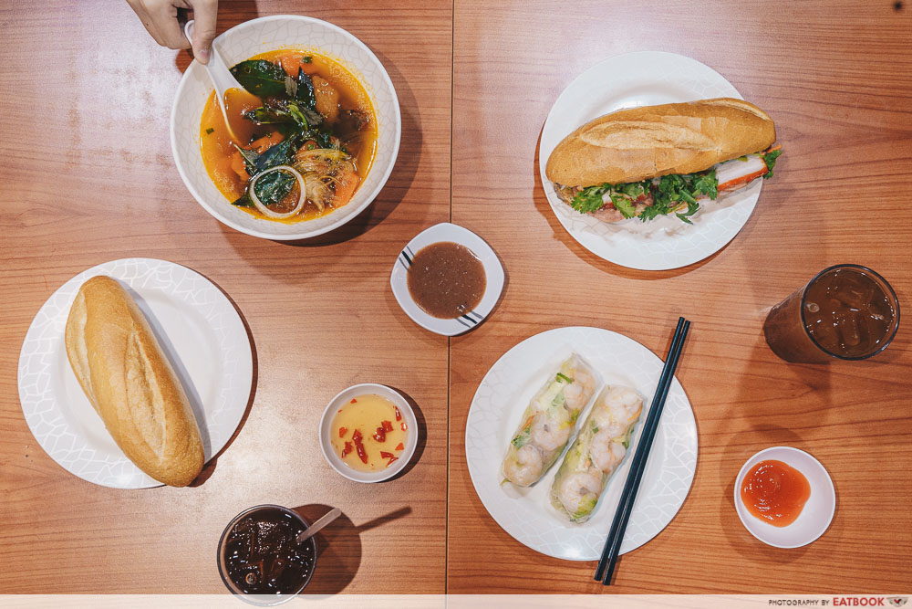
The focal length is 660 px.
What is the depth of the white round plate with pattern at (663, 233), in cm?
63.8
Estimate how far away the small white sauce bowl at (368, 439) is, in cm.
60.4
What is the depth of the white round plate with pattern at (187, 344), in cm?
61.8
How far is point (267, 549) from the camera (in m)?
0.58
